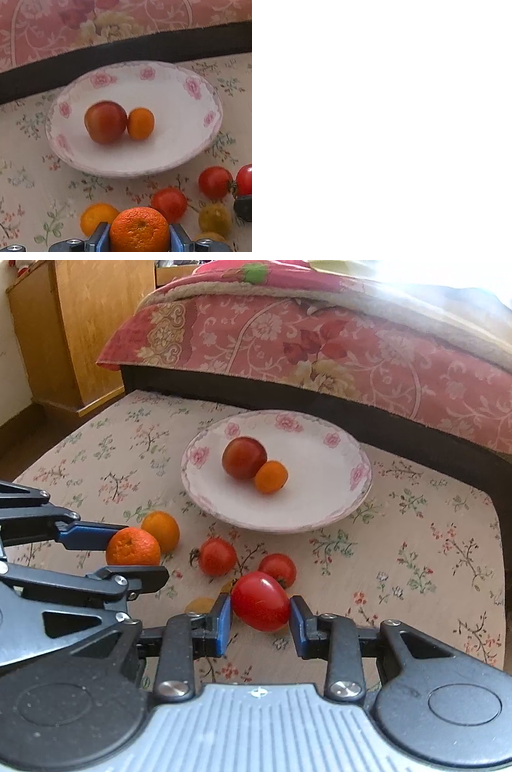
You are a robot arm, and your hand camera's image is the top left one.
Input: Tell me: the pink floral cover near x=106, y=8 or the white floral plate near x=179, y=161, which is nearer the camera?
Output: The white floral plate.
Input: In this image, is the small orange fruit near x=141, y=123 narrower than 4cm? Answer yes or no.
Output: Yes
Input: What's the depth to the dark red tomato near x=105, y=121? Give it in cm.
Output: It's 25.2cm away.
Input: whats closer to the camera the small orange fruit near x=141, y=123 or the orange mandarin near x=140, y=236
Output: Pretty sure it's the orange mandarin.
